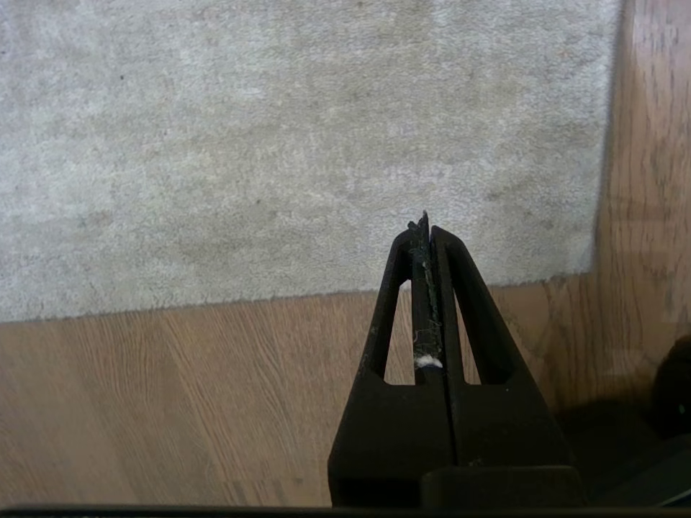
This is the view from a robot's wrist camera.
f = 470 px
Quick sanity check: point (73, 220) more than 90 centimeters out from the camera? no
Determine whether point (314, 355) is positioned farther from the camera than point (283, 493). no
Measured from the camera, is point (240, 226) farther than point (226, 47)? yes
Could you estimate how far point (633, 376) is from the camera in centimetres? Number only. 52.5
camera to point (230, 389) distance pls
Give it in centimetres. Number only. 58.9
